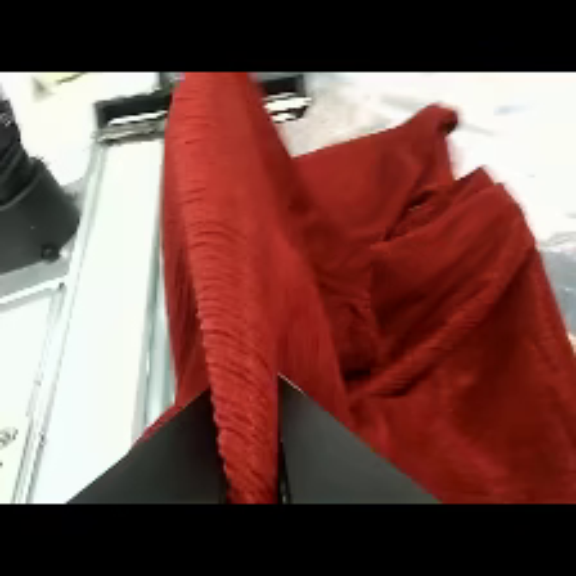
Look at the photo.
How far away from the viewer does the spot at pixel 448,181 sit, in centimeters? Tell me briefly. The spot at pixel 448,181 has a depth from the camera of 49.3cm.
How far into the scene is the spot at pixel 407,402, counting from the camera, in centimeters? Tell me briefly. The depth of the spot at pixel 407,402 is 38.9cm.
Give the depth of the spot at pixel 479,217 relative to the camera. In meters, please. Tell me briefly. Seen from the camera, the spot at pixel 479,217 lies at a depth of 0.434m.
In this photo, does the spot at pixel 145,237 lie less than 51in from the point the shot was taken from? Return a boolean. true
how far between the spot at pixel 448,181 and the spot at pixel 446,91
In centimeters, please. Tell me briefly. From the spot at pixel 448,181 to the spot at pixel 446,91 it is 17.2cm.
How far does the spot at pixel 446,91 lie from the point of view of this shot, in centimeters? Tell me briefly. Looking through the camera, the spot at pixel 446,91 is about 61.1cm away.
